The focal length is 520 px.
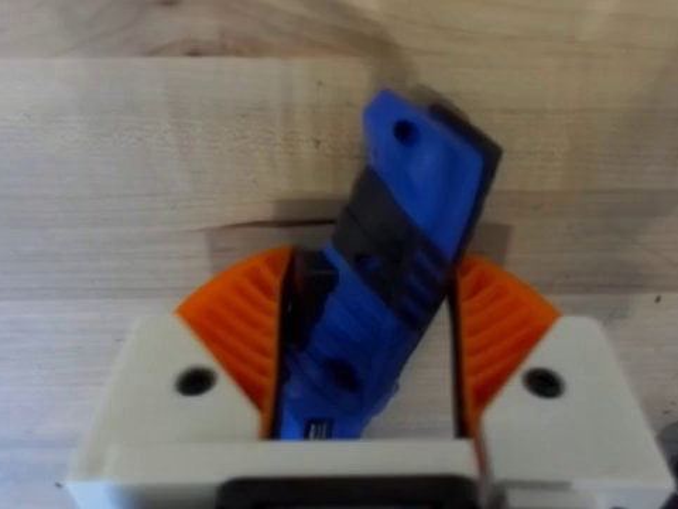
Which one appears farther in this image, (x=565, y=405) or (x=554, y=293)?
(x=554, y=293)

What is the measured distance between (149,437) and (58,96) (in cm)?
11.8

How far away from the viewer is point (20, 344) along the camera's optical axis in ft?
0.719

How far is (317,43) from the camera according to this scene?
0.509 ft

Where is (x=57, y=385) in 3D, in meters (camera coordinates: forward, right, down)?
(0.232, -0.124, 0.058)

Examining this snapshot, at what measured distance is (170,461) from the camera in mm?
93

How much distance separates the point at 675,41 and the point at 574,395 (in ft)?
0.388

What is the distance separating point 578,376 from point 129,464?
91mm

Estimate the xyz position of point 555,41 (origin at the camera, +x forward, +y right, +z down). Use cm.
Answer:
(15.4, 6.6, -6.5)

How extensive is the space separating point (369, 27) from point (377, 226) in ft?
0.195

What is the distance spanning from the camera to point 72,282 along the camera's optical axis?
0.660ft

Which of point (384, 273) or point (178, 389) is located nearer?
point (178, 389)

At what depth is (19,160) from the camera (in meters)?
0.175

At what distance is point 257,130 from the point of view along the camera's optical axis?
0.169 meters

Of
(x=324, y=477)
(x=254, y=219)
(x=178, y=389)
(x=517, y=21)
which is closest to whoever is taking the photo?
(x=324, y=477)

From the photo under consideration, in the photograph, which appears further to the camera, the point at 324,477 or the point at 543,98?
the point at 543,98

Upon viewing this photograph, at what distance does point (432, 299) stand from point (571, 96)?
7.9cm

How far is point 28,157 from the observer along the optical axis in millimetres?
175

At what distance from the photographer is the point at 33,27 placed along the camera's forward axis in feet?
0.505

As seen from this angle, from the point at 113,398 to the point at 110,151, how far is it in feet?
0.314

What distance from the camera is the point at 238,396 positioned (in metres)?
0.107

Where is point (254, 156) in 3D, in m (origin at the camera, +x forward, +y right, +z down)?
(0.174, -0.028, -0.033)

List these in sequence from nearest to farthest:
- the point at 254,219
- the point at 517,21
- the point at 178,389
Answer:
the point at 178,389
the point at 517,21
the point at 254,219
